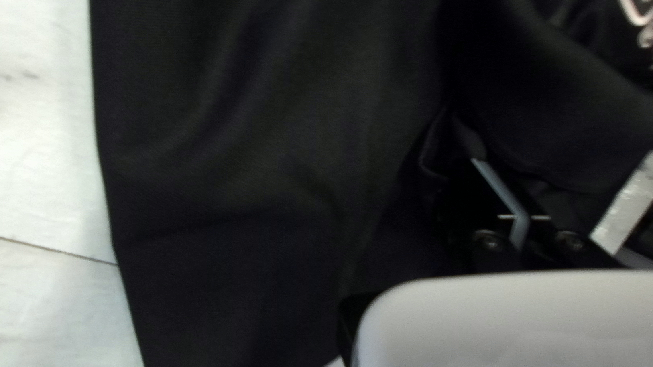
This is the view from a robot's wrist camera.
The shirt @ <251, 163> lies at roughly 13.8 centimetres from the camera.
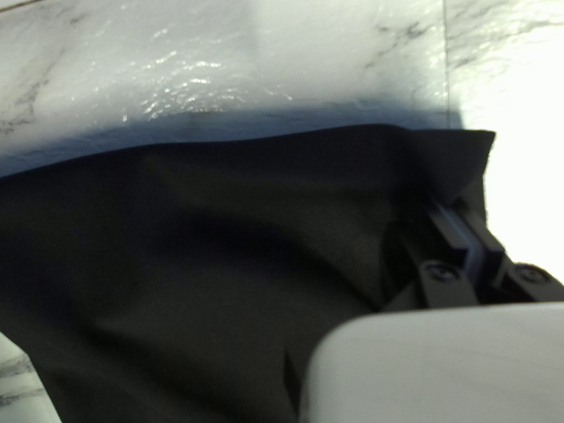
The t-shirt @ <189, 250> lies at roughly 18.1 centimetres from the camera.
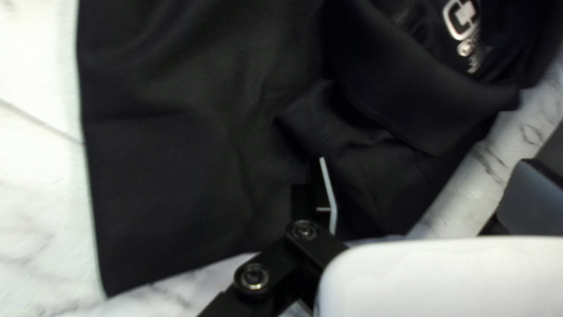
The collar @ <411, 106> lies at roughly 19.0 centimetres from the camera.
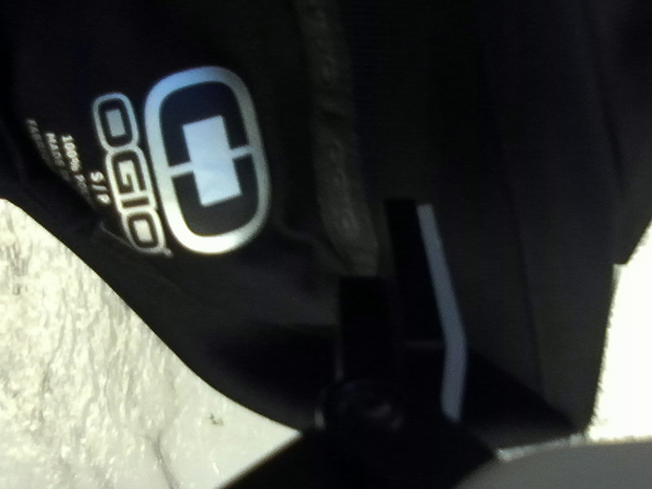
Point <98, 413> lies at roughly 26.8 centimetres from the camera.
